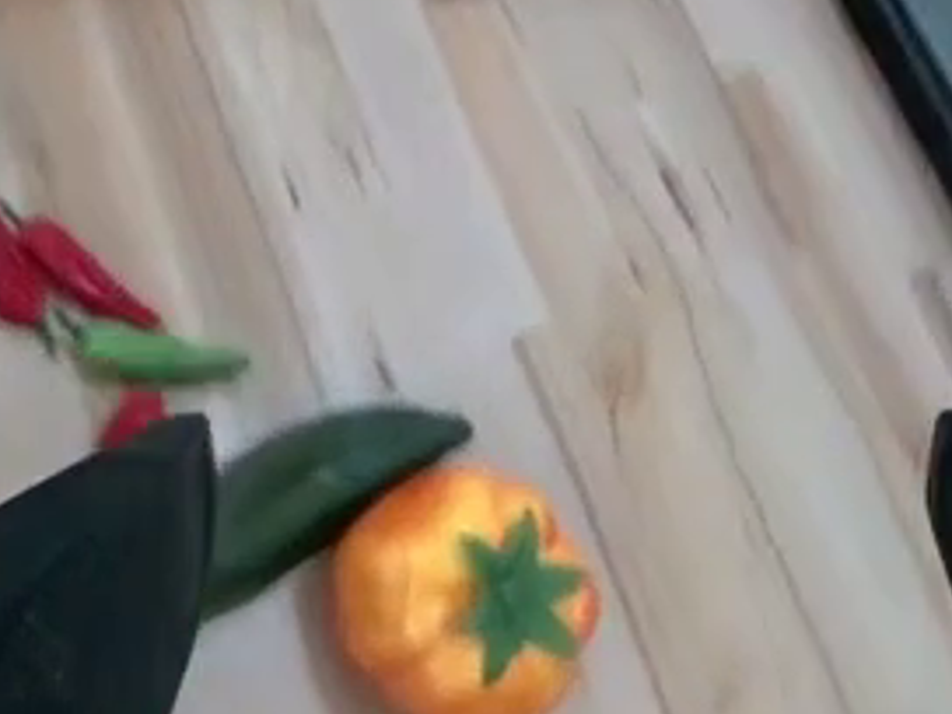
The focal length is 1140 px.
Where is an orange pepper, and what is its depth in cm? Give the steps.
Position in the image: (467, 596)
Opposite edges: (362, 671), (568, 539)
Apparent span = sqrt((568 - 362)^2 + (671 - 539)^2) = 245 px
True span ≈ 7.3 cm
Depth = focal length * true span / apparent span = 1140 * 7.3 / 245 = 34.0 cm
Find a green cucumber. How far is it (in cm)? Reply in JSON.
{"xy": [302, 481], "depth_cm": 36.1}
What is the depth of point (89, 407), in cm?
37.3
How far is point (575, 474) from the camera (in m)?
0.425
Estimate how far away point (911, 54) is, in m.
0.555
